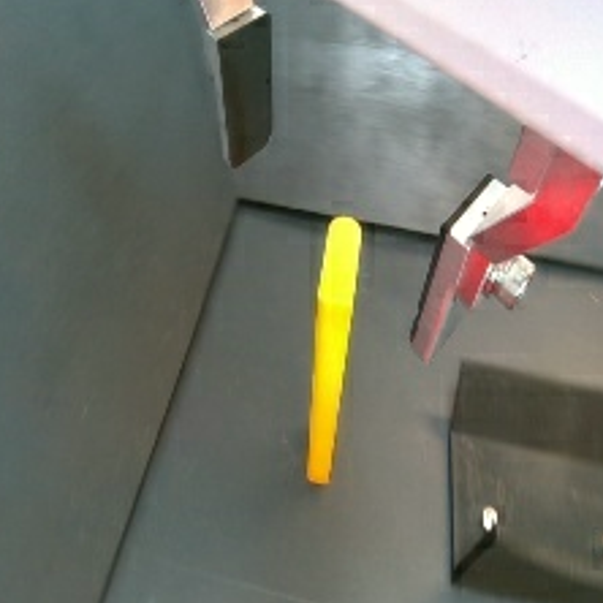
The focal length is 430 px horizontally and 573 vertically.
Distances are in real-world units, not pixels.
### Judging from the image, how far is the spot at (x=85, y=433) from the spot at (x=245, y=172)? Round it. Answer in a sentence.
The real-world distance between the spot at (x=85, y=433) and the spot at (x=245, y=172) is approximately 0.23 metres.

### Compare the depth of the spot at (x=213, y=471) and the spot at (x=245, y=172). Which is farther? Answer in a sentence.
Of the two, the spot at (x=213, y=471) and the spot at (x=245, y=172), the farther is the spot at (x=245, y=172).

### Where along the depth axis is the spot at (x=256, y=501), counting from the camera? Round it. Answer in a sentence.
The camera is separated from the spot at (x=256, y=501) by 0.29 metres.

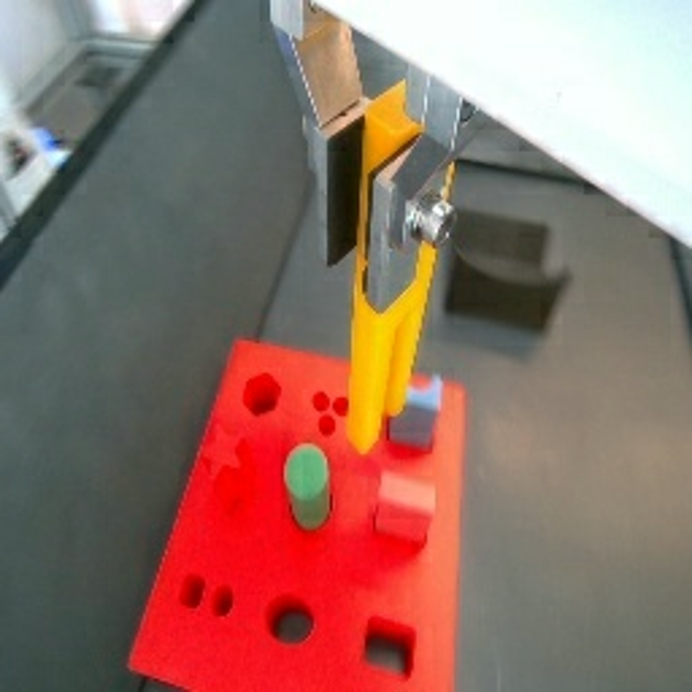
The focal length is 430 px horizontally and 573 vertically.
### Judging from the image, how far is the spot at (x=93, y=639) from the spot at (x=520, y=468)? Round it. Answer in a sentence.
The real-world distance between the spot at (x=93, y=639) and the spot at (x=520, y=468) is approximately 0.39 metres.

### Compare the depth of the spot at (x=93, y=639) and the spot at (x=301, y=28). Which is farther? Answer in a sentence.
Of the two, the spot at (x=93, y=639) and the spot at (x=301, y=28), the farther is the spot at (x=93, y=639).

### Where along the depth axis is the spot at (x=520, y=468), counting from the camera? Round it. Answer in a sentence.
The camera is separated from the spot at (x=520, y=468) by 0.42 metres.

